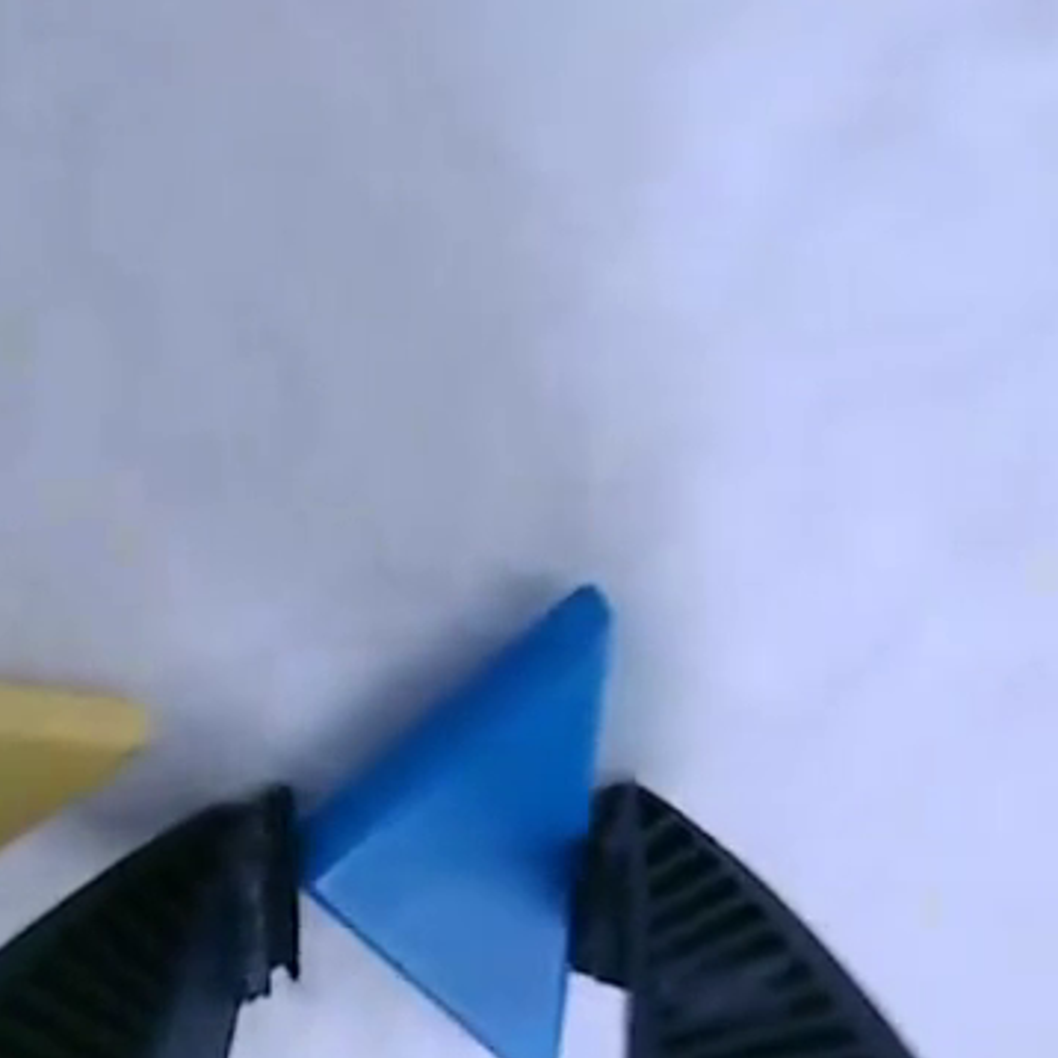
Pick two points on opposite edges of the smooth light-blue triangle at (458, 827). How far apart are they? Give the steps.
True size ≈ 2.3 cm
Endpoints: (316, 810), (579, 843)
Apparent size = √((579 - 316)² + (843 - 810)²) = 265 px
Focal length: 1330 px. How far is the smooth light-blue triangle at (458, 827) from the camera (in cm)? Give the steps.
Distance = focal length × true size / apparent size = 1330 × 2.3 / 265 = 11.5 cm
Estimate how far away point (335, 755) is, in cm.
11.5
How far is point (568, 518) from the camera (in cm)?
10.6
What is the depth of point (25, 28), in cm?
8.9
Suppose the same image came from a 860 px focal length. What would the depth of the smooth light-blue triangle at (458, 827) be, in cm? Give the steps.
Distance = focal length × true size / apparent size = 860 × 2.3 / 265 = 7.5 cm
